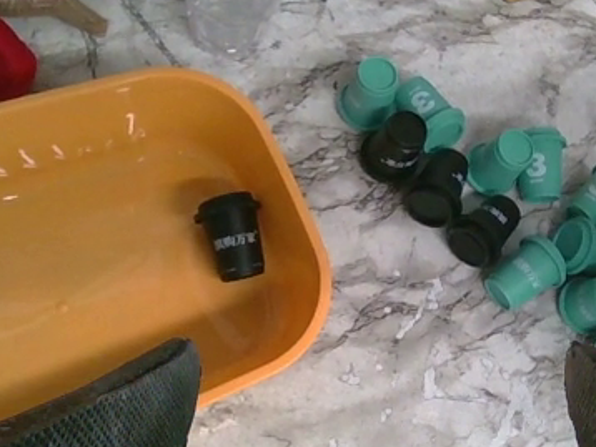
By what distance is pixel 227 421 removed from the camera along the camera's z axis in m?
0.34

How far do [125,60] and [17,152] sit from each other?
9.9 centimetres

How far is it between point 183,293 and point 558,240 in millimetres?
229

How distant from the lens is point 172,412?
0.13 metres

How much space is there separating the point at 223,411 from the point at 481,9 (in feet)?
1.09

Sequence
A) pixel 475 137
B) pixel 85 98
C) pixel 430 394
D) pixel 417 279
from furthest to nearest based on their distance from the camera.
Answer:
pixel 475 137 > pixel 417 279 > pixel 430 394 > pixel 85 98

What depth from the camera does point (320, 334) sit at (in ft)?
1.21

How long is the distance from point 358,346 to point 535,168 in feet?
0.52

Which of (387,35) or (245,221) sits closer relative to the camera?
(245,221)

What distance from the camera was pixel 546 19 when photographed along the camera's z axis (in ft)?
1.57

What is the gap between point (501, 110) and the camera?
1.453 feet

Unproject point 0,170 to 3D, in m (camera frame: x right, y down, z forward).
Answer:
(-0.148, -0.026, 0.352)

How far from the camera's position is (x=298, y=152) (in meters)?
0.41

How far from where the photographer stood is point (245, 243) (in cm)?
34.7

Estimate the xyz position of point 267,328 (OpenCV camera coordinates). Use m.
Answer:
(-0.016, 0.057, 0.356)

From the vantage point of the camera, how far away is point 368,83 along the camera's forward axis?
0.38 m

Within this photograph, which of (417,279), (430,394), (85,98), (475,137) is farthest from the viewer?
(475,137)

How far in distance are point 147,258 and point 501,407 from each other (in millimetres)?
219

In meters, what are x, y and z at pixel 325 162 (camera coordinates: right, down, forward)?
(0.018, -0.037, 0.408)

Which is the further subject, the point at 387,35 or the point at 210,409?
the point at 387,35

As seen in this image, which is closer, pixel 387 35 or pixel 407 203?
pixel 407 203

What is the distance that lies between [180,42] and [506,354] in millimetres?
277

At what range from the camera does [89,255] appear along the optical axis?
36.2 centimetres
